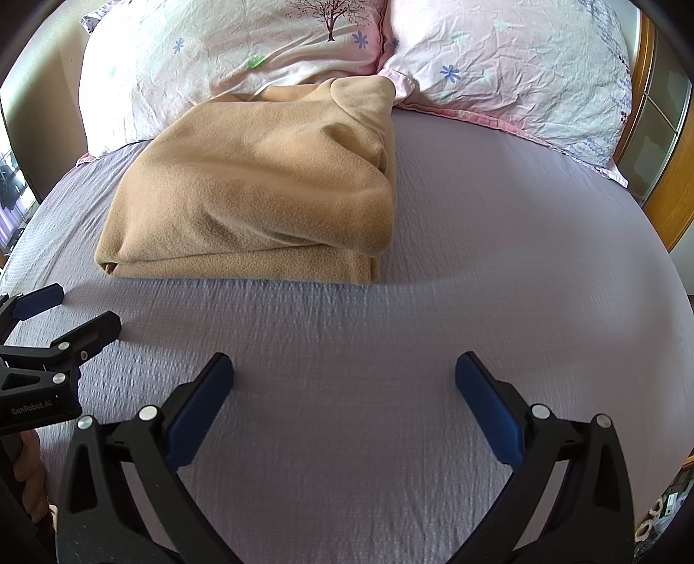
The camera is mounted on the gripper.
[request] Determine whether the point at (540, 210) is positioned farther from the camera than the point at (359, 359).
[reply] Yes
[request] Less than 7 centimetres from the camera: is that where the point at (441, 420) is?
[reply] No
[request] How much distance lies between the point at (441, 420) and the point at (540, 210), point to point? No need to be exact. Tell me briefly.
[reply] The real-world distance between the point at (441, 420) and the point at (540, 210) is approximately 20 centimetres.
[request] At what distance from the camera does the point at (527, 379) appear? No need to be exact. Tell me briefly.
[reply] The distance between the lens and the point at (527, 379) is 10 centimetres.
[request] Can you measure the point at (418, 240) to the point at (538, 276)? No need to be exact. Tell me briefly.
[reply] The real-world distance between the point at (418, 240) and the point at (538, 276) is approximately 9 centimetres.
